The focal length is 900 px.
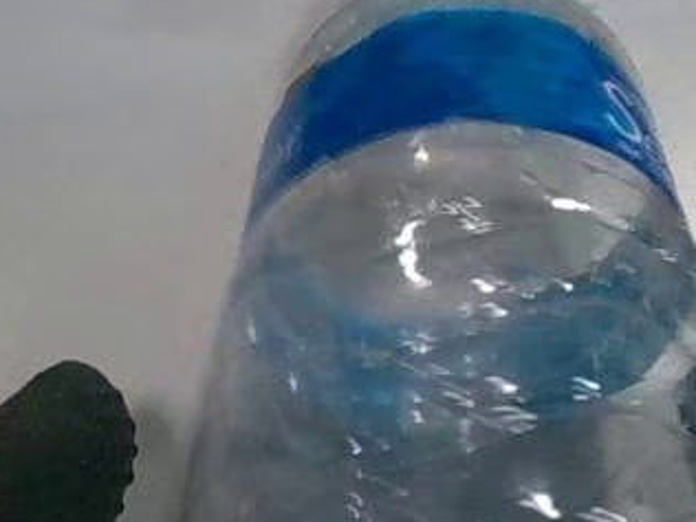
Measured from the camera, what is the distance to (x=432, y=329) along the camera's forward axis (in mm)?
80

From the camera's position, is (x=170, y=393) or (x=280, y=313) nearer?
(x=280, y=313)

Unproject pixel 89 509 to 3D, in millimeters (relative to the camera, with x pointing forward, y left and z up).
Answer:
(86, 25, -24)

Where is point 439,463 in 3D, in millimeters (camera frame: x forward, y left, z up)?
(76, -8, -17)

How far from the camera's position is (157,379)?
0.151 m

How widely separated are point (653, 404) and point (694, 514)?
0.010 m

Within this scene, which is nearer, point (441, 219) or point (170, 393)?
point (441, 219)

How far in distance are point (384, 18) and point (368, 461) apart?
0.191 feet

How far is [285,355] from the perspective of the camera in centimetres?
8.8

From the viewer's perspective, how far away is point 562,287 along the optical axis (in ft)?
0.276

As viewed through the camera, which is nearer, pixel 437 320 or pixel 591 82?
pixel 437 320

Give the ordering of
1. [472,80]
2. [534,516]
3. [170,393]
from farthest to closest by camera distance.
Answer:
[170,393]
[472,80]
[534,516]

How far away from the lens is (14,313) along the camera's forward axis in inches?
6.55

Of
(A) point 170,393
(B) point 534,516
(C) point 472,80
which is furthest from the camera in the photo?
(A) point 170,393

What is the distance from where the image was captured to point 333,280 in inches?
3.47

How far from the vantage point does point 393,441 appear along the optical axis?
0.078 m

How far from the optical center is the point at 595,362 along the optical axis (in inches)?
3.17

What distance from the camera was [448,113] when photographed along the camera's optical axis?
0.310 ft

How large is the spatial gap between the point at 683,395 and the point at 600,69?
0.143 ft

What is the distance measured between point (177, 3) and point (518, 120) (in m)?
0.139

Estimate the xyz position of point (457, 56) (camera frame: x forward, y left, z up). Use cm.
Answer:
(10.2, -1.2, 2.2)

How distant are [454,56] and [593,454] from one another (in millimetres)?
48

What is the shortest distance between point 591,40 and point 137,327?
89 mm
